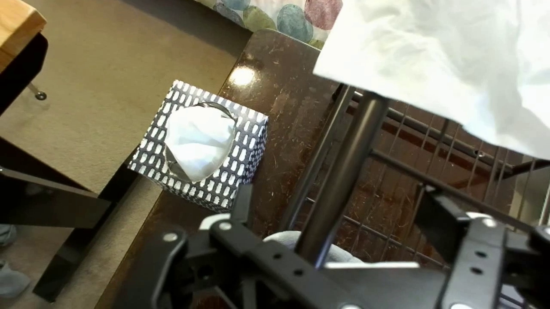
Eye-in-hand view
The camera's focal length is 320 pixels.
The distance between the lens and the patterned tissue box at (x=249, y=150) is 13in.
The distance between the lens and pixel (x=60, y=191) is 30in.
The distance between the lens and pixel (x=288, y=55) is 20in.
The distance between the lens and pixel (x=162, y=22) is 54in.
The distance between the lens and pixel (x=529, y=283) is 4in.
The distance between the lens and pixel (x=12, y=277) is 43in.
